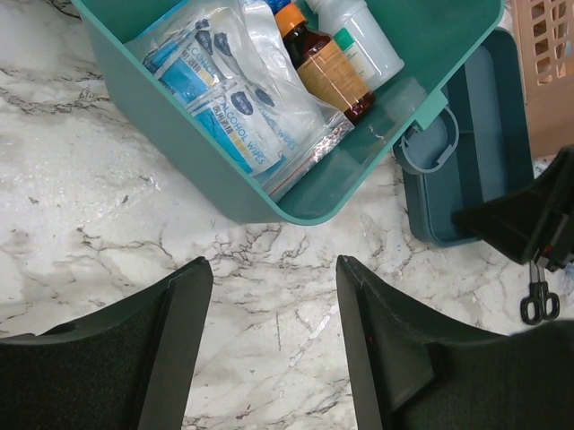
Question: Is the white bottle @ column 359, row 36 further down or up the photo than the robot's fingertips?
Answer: Up.

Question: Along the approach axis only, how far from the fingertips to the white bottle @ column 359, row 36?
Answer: 20.8 cm.

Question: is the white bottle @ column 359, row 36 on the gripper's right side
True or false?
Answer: True.

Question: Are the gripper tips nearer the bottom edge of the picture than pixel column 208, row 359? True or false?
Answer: False.

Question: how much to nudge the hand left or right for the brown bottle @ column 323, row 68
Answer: Right by 3.4 cm.

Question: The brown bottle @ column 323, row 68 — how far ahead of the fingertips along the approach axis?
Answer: 17.6 cm.

